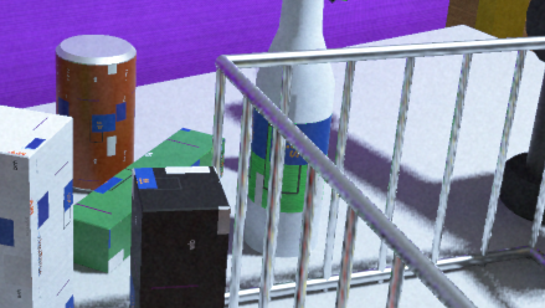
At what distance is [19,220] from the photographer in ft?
1.986

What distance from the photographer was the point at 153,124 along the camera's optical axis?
1.042 metres

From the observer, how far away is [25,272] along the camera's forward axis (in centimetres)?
61.9

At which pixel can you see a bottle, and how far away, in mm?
[303,108], 774 mm

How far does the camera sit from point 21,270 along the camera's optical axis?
2.031 feet

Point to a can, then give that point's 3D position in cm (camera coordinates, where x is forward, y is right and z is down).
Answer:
[97,104], at (86.3, -14.3, -4.0)

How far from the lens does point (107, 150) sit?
883 mm
